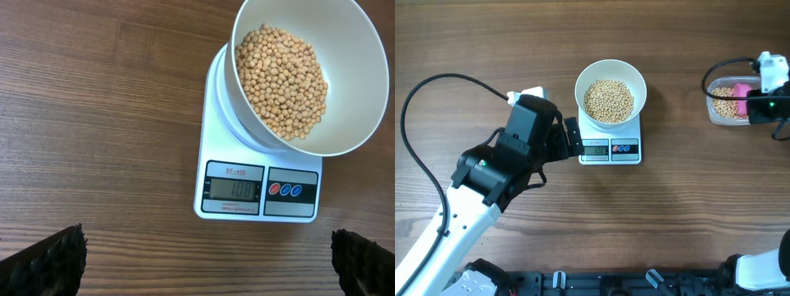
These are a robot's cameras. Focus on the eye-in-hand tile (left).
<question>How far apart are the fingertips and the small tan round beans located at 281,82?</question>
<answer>21.8 cm.</answer>
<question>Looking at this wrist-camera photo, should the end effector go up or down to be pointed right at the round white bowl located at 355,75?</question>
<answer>Up.</answer>
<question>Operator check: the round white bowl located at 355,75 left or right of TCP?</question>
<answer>Right.</answer>
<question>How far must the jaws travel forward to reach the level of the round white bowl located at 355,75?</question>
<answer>22.4 cm.</answer>
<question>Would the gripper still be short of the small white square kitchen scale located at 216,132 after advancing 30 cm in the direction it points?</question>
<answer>No.</answer>
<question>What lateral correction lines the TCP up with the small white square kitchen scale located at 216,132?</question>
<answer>Right: 0.1 cm.</answer>
